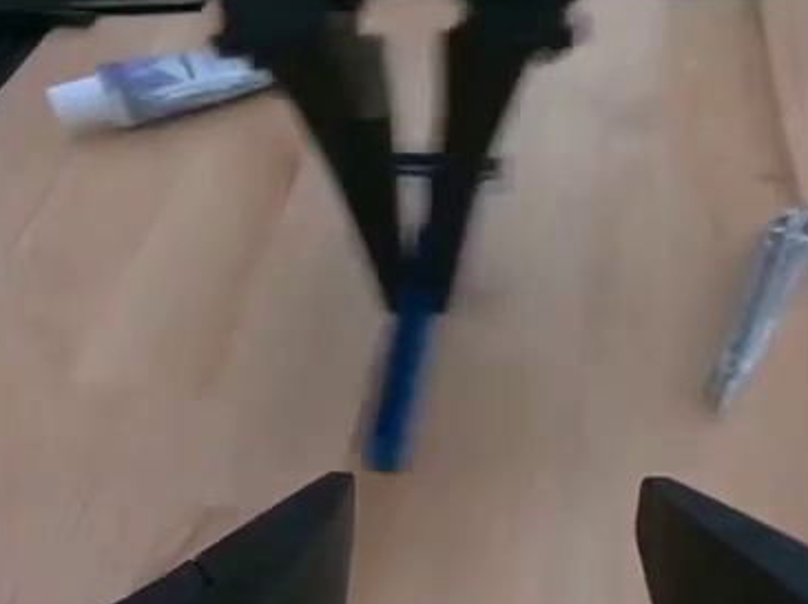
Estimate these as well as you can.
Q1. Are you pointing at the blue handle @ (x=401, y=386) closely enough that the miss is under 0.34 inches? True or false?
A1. False

